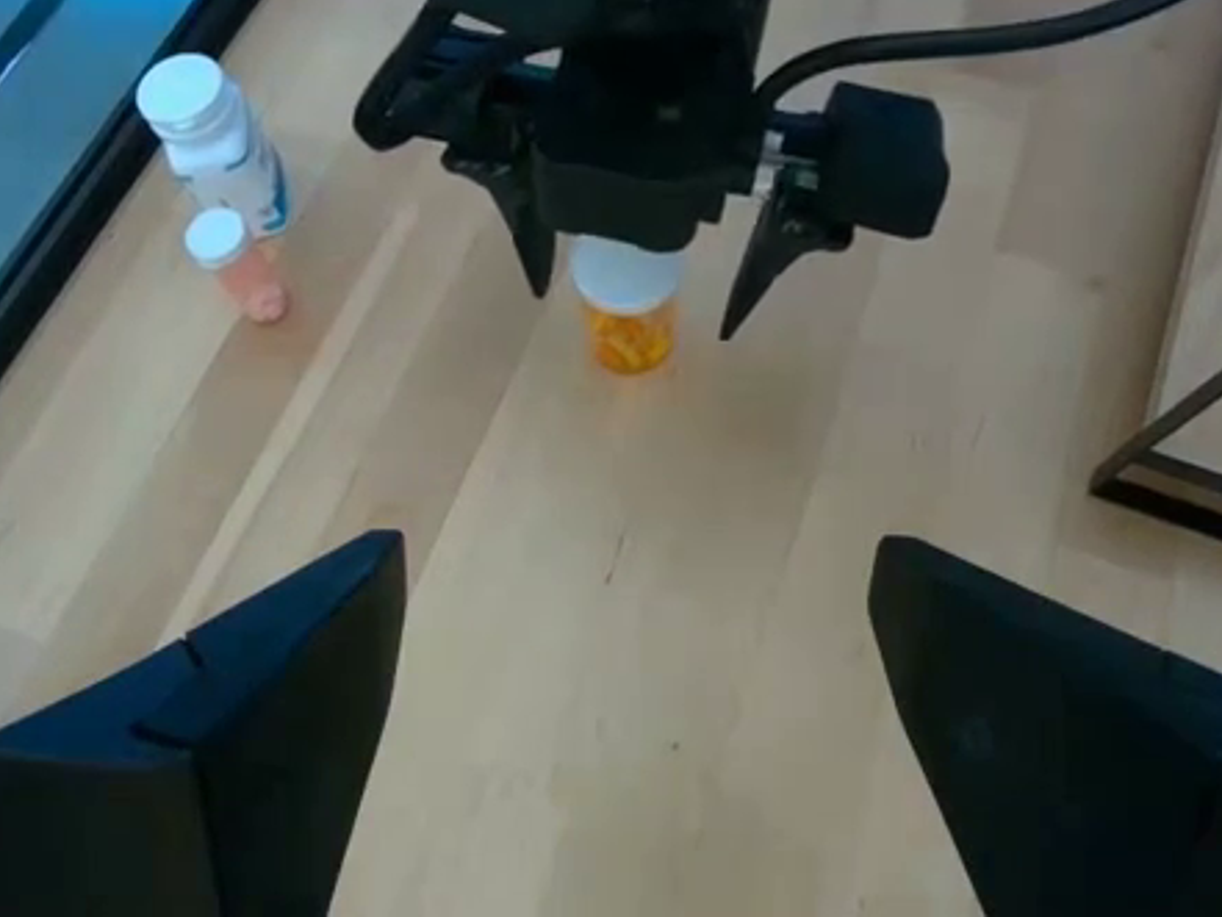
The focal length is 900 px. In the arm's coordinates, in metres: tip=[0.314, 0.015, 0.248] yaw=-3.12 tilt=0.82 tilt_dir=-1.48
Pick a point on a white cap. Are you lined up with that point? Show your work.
White cap: pixel (627, 278)
Where the gripper would land if lowered straight down: (635, 783)
Offset right in the image ≈ 0.003 m
Offset up in the image ≈ 0.177 m
Image right, in the arm's axes = (cos(yaw), sin(yaw)) = (cos(-3.12), sin(-3.12)) = (-1.000, -0.022)
Image up, in the arm's axes = (-sin(yaw), cos(yaw)) = (0.022, -1.000)
Move = offset right * image right + offset up * image up = 0.003 * (-1.000, -0.022) + 0.177 * (0.022, -1.000) = (0.001, -0.177) m
Goal = tip + move = (0.314, 0.015) + (0.001, -0.177) = (0.315, -0.162) m
Length of the move = sqrt(0.001^2 + (-0.177)^2) = 0.177 m
Lined up (within 0.02 m)? 0.177 >= 0.02, so no
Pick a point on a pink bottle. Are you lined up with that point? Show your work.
Pink bottle: pixel (234, 256)
Where the gripper would land if lowered straight down: (635, 783)
Offset right in the image ≈ -0.165 m
Offset up in the image ≈ 0.207 m
Image right, in the arm's axes = (cos(yaw), sin(yaw)) = (cos(-3.12), sin(-3.12)) = (-1.000, -0.022)
Image up, in the arm's axes = (-sin(yaw), cos(yaw)) = (0.022, -1.000)
Move = offset right * image right + offset up * image up = -0.165 * (-1.000, -0.022) + 0.207 * (0.022, -1.000) = (0.170, -0.203) m
Goal = tip + move = (0.314, 0.015) + (0.170, -0.203) = (0.484, -0.188) m
Length of the move = sqrt(0.170^2 + (-0.203)^2) = 0.265 m
Lined up (within 0.02 m)? 0.265 >= 0.02, so no
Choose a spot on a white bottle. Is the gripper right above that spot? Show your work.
White bottle: pixel (198, 112)
Where the gripper would land if lowered straight down: (635, 783)
Offset right in the image ≈ -0.179 m
Offset up in the image ≈ 0.262 m
Image right, in the arm's axes = (cos(yaw), sin(yaw)) = (cos(-3.12), sin(-3.12)) = (-1.000, -0.022)
Image up, in the arm's axes = (-sin(yaw), cos(yaw)) = (0.022, -1.000)
Move = offset right * image right + offset up * image up = -0.179 * (-1.000, -0.022) + 0.262 * (0.022, -1.000) = (0.185, -0.258) m
Goal = tip + move = (0.314, 0.015) + (0.185, -0.258) = (0.499, -0.243) m
Length of the move = sqrt(0.185^2 + (-0.258)^2) = 0.317 m
Lined up (within 0.02 m)? 0.317 >= 0.02, so no
